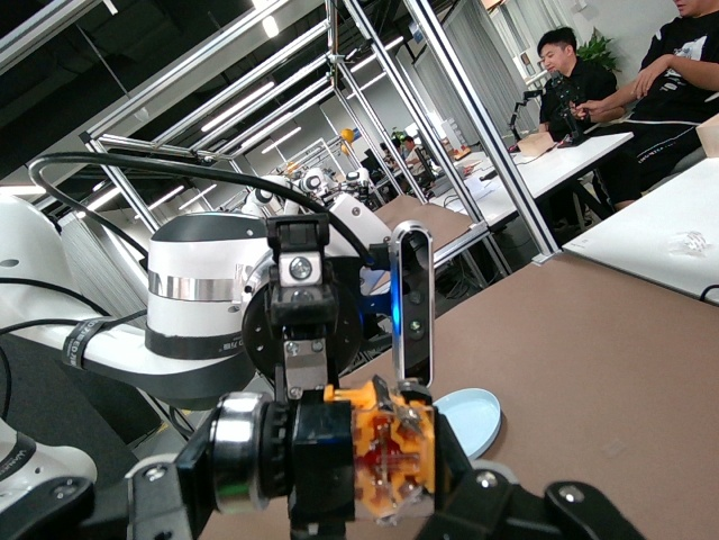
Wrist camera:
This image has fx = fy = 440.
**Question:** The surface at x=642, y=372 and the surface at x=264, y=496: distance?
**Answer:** 72.2 centimetres

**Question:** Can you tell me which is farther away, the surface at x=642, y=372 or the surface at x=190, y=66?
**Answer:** the surface at x=190, y=66

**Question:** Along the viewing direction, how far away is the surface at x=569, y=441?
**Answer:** 63.7 centimetres

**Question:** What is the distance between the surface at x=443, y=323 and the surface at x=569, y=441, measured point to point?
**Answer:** 60.8 centimetres

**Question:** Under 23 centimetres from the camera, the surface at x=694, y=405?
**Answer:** nope

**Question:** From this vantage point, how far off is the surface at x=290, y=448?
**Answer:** 12.6 centimetres

